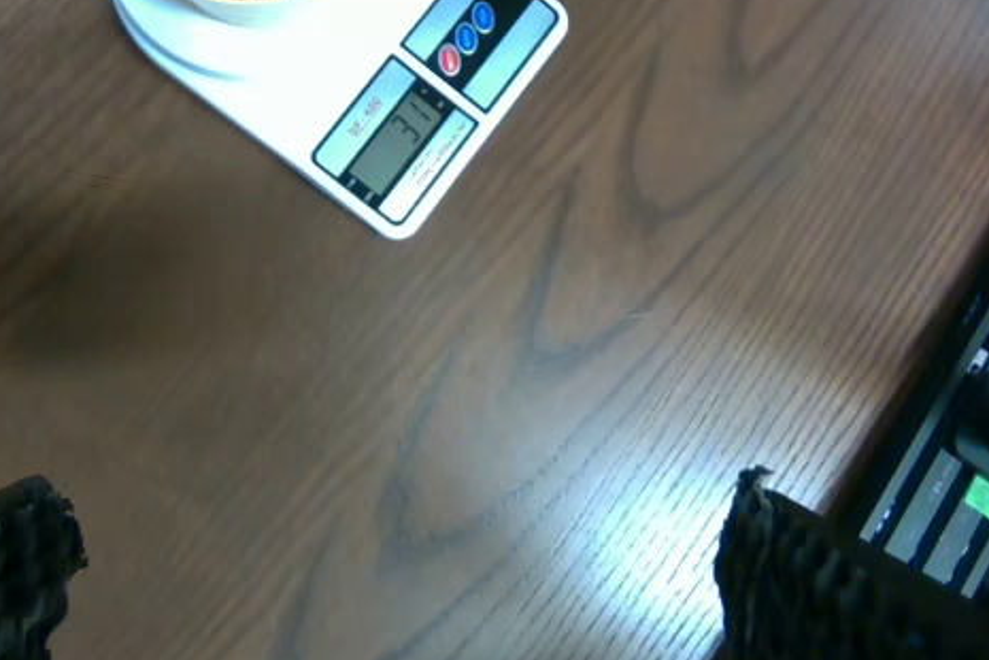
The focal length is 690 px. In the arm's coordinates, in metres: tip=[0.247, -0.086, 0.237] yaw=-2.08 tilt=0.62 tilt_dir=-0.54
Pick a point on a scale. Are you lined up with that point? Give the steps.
Scale: at (371, 84)
Spot straight below the gripper: (390, 437)
Error right in the image ≈ -0.012 m
Error up in the image ≈ 0.172 m
Image right, in the arm's axes = (cos(yaw), sin(yaw)) = (cos(-2.08), sin(-2.08)) = (-0.487, -0.873)
Image up, in the arm's axes = (-sin(yaw), cos(yaw)) = (0.873, -0.487)
Move = error right * image right + error up * image up = -0.012 * (-0.487, -0.873) + 0.172 * (0.873, -0.487) = (0.156, -0.073) m
New position = tip + move = (0.247, -0.086) + (0.156, -0.073) = (0.403, -0.159) m
Length of the move = sqrt(0.156^2 + (-0.073)^2) = 0.172 m
Lined up (within 0.02 m)? 0.172 >= 0.02, so no
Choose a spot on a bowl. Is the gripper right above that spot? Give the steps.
Bowl: at (249, 13)
Spot straight below the gripper: (390, 437)
Error right in the image ≈ -0.063 m
Error up in the image ≈ 0.179 m
Image right, in the arm's axes = (cos(yaw), sin(yaw)) = (cos(-2.08), sin(-2.08)) = (-0.487, -0.873)
Image up, in the arm's axes = (-sin(yaw), cos(yaw)) = (0.873, -0.487)
Move = error right * image right + error up * image up = -0.063 * (-0.487, -0.873) + 0.179 * (0.873, -0.487) = (0.187, -0.032) m
New position = tip + move = (0.247, -0.086) + (0.187, -0.032) = (0.434, -0.118) m
Length of the move = sqrt(0.187^2 + (-0.032)^2) = 0.190 m
Lined up (within 0.02 m)? 0.190 >= 0.02, so no
